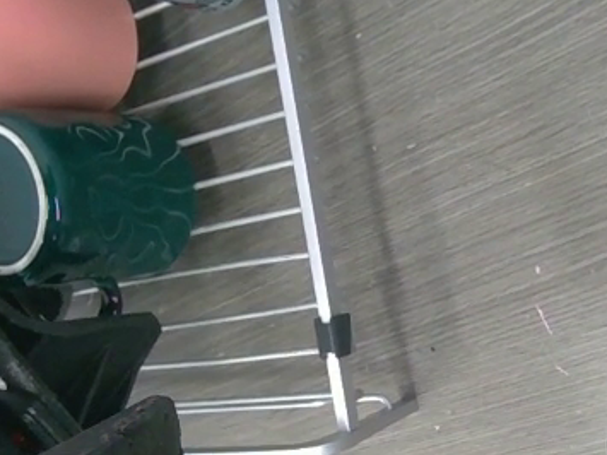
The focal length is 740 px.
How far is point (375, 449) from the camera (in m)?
0.424
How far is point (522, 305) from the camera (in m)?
0.371
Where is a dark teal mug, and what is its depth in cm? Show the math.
Location: (67, 185)
Opposite edges: (66, 283), (73, 115)
Span in the image = √((73 - 66)² + (283 - 115)²) = 168 px
True span ≈ 8.2 cm
Depth = focal length × true span / span in the image = 740 × 8.2 / 168 = 36.1 cm
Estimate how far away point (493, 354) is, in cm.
38.3
